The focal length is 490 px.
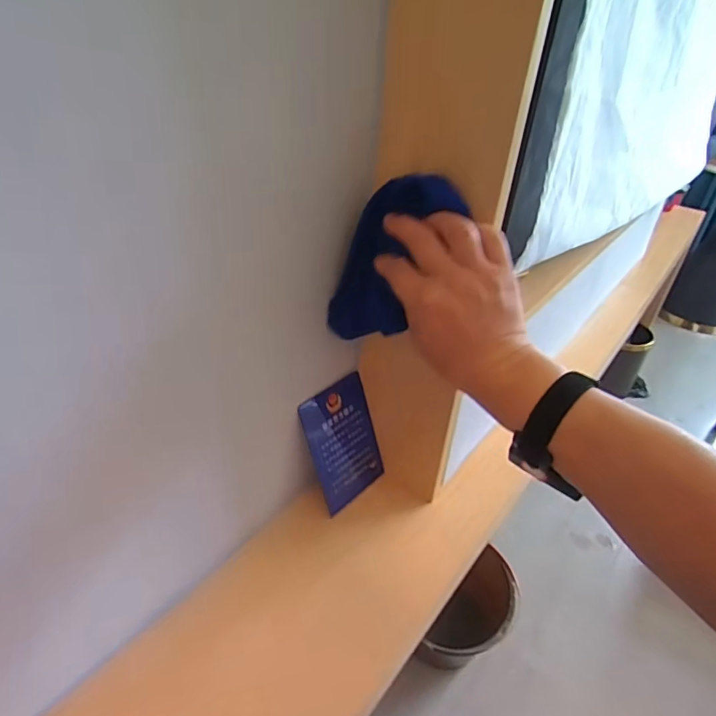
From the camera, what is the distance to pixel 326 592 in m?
0.535

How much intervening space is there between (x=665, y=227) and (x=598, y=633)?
1137 mm

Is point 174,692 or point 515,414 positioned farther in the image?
point 174,692

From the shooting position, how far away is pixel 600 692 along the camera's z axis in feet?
3.834

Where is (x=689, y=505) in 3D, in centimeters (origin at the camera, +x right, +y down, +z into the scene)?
(21.1, 9.4, 31.4)

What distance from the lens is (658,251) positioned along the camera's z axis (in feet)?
4.399

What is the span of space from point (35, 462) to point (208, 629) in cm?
30.5

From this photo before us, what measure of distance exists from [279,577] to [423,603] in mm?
167

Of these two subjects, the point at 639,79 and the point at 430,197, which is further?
the point at 639,79

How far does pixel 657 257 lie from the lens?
131.8 cm

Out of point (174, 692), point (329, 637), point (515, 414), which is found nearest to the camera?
point (515, 414)

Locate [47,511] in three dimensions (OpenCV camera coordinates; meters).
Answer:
(-0.362, 0.179, 0.575)

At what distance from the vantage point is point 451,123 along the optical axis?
40.7cm

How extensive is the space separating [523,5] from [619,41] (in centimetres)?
23.4

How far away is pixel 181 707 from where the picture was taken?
0.441 meters

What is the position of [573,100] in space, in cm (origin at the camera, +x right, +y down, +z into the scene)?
(19.2, -22.9, 43.9)

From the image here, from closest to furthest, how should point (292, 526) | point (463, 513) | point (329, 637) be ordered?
point (329, 637) → point (292, 526) → point (463, 513)

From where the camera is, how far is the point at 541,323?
2.803ft

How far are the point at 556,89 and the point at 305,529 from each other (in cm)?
51.0

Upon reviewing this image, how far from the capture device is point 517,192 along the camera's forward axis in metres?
0.474

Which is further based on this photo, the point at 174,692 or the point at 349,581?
the point at 349,581

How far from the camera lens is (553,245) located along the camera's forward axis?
558 mm

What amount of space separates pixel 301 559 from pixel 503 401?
0.302 metres
